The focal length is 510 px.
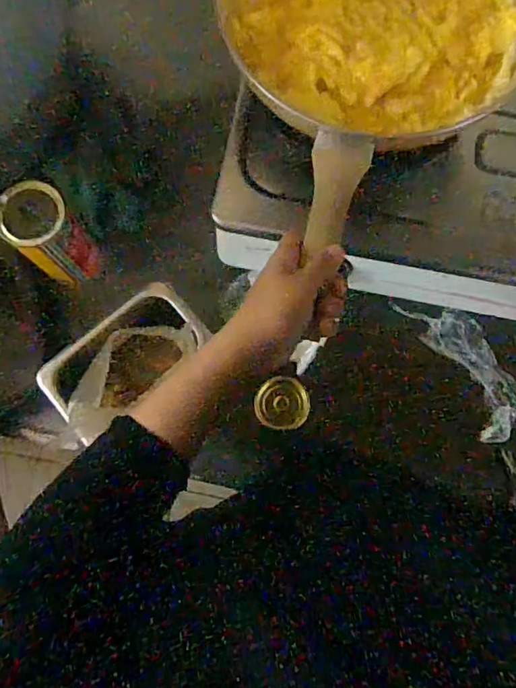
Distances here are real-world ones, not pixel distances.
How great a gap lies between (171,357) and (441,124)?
13.95 inches

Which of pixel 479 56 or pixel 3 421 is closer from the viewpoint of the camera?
pixel 479 56

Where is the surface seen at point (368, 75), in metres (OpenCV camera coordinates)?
(0.100, -0.244, 0.464)

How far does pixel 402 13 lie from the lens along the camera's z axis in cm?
48.7

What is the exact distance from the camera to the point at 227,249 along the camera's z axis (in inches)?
23.54

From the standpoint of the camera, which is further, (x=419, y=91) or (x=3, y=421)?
(x=3, y=421)

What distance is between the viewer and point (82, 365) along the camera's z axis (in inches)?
21.09

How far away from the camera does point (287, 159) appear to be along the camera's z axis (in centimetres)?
53.8

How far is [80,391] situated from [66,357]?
38 millimetres

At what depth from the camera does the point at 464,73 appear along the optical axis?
0.475 metres

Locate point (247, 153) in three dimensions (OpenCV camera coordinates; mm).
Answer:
(-11, -201, 540)

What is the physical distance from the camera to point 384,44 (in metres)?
0.471

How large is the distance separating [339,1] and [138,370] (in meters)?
0.419

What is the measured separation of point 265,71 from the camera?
48.1cm

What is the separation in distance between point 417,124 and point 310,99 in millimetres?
102

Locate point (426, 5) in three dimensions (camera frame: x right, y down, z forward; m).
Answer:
(0.161, -0.324, 0.489)

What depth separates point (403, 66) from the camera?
18.33 inches

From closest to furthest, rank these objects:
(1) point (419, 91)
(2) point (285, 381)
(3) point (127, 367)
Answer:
(1) point (419, 91)
(3) point (127, 367)
(2) point (285, 381)

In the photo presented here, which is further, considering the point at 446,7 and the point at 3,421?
the point at 3,421

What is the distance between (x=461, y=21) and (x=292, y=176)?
0.211 m

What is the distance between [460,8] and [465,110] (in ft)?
0.354

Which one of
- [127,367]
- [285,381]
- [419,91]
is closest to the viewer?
[419,91]

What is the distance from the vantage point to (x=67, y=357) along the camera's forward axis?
532 millimetres
